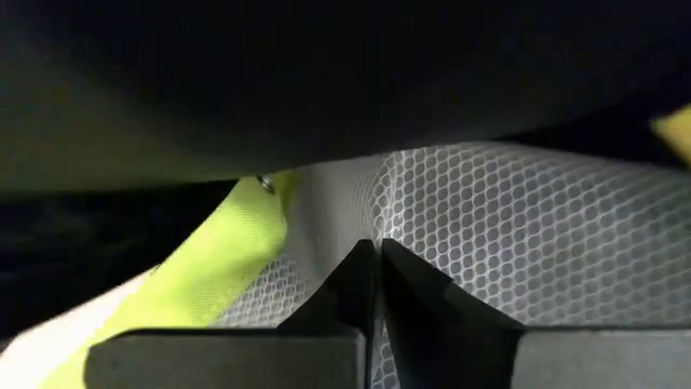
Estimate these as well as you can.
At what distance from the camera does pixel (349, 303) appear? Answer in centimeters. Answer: 6.4 cm
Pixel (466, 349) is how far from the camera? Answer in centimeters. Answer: 4.8 cm
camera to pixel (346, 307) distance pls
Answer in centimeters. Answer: 6.3 cm
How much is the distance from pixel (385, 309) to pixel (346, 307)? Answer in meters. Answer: 0.032 m
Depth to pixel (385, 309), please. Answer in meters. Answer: 0.091 m
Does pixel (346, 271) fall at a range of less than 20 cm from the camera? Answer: Yes
